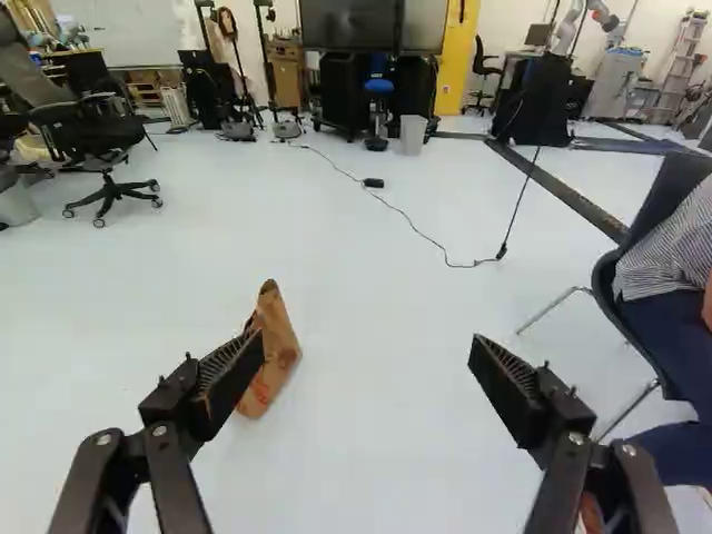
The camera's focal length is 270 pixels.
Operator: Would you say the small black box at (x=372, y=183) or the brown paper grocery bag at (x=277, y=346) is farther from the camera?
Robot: small black box
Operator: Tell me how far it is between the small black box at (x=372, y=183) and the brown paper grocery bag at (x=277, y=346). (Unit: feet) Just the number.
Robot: 6.4
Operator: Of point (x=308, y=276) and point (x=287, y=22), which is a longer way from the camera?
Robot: point (x=287, y=22)
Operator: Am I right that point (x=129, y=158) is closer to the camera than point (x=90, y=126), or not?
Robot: Nope
